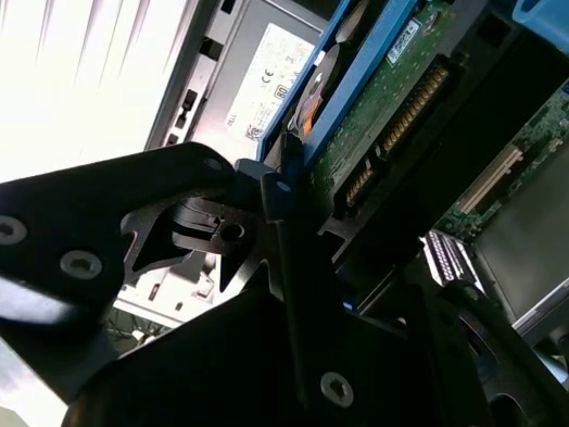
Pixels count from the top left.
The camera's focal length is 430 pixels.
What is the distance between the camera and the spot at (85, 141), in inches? Looks like 18.9 inches.
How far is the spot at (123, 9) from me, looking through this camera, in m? Close to 0.402 metres.
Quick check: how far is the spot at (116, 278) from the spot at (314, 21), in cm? Somewhere around 22.1 centimetres.
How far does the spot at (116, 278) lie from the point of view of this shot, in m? Close to 0.072 metres.
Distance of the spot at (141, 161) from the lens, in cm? I'd say 9.9 centimetres.
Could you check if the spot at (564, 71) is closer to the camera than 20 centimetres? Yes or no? yes
